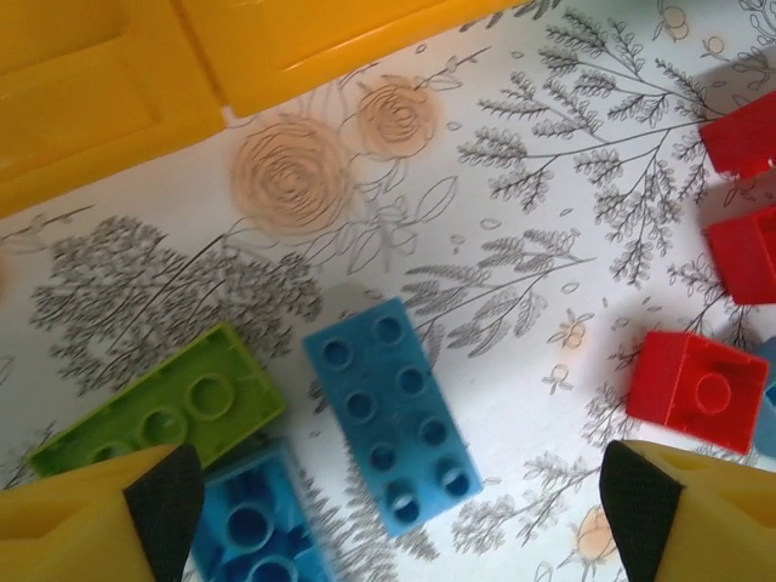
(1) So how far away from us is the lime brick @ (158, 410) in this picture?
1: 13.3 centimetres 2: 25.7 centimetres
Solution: 1
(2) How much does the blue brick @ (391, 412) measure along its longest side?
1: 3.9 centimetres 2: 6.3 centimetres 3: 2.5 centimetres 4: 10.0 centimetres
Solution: 2
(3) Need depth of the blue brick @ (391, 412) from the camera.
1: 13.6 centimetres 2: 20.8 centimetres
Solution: 1
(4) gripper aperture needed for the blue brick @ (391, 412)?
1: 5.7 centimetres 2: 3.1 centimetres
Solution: 2
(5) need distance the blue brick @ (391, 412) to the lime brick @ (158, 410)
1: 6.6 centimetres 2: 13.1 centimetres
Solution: 1
